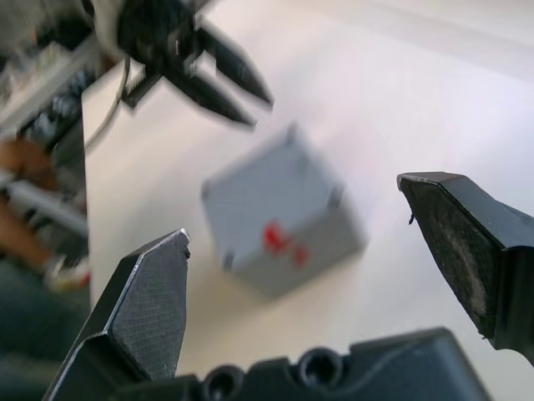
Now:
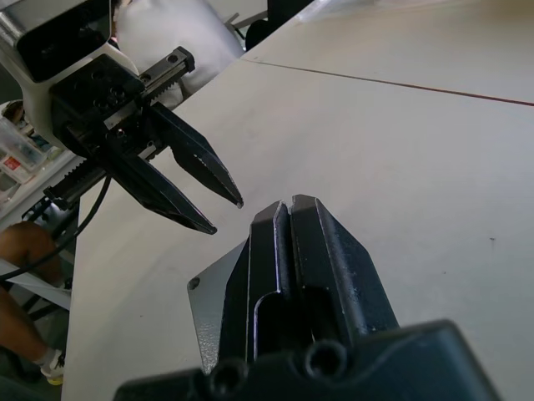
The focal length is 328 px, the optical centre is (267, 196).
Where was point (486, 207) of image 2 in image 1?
[446, 151]
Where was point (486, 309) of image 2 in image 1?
hidden
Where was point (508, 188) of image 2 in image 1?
[468, 137]
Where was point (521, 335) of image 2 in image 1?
hidden
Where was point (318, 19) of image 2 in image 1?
out of view
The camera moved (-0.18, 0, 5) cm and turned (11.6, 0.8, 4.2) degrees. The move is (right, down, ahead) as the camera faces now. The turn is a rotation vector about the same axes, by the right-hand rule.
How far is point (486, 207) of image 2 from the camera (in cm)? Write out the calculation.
In image 1: (446, 151)
Lens distortion: small
With the camera's turn undone = (446, 151) rotated by (-11.6, -0.8, -4.2) degrees = (437, 205)
Shift in x = 437 − 486 = -49 px
Pixels from centre = 437 − 267 = 170 px
Depth = (focal length × move right − pixels from centre × move ahead) ÷ shift = (328 × (-0.18) − 170 × 5) ÷ (-49) = (-59.04 − 850) ÷ (-49) = -909.04 ÷ (-49) = 18.6 cm
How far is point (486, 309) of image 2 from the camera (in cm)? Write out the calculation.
In image 1: hidden, so can't triangulate
Depth by eye ≈ 14.4 cm
